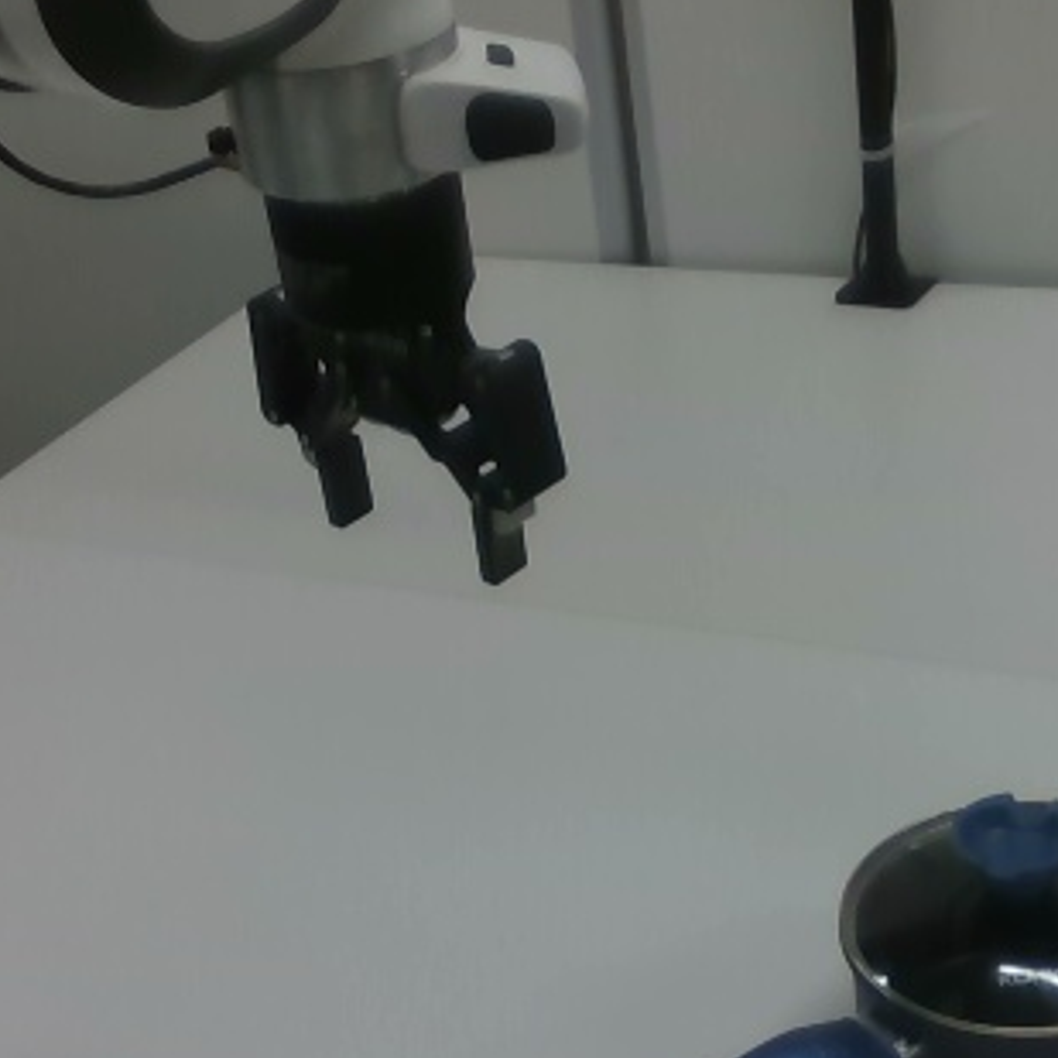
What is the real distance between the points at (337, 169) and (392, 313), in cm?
6.1
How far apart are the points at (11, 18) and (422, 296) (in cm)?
18.8
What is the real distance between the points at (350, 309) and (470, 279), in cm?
5.2
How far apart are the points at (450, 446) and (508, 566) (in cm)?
5.6
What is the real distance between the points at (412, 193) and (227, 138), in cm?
7.1
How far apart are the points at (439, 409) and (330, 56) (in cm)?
14.7
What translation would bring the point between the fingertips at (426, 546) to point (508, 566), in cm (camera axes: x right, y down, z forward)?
3.6, 1.2, -4.2
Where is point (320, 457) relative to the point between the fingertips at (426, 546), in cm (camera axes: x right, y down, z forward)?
-4.5, -3.8, 0.0
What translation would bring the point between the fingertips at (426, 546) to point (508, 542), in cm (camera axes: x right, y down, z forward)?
3.7, 0.3, -4.8
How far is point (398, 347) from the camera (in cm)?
80.6
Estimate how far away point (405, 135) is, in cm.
73.8
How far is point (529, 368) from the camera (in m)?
0.790
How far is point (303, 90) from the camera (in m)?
0.724
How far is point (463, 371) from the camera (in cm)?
79.8
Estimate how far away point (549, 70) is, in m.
0.756
